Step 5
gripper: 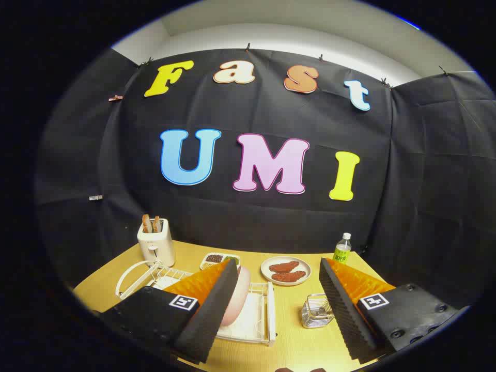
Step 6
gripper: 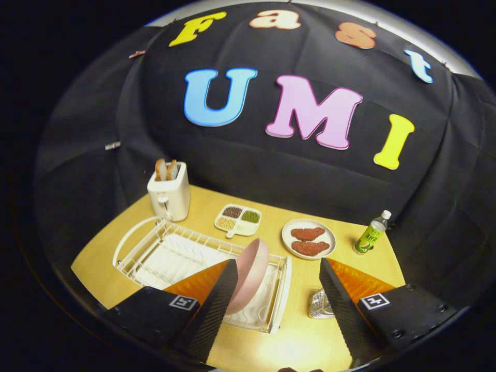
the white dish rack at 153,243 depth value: 473mm.
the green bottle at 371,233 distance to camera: 412mm.
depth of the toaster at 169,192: 518mm.
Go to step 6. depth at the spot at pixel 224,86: 593mm.
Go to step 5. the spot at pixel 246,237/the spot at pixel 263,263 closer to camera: The spot at pixel 263,263.
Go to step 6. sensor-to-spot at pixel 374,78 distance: 416mm.
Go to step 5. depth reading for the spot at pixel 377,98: 739mm.
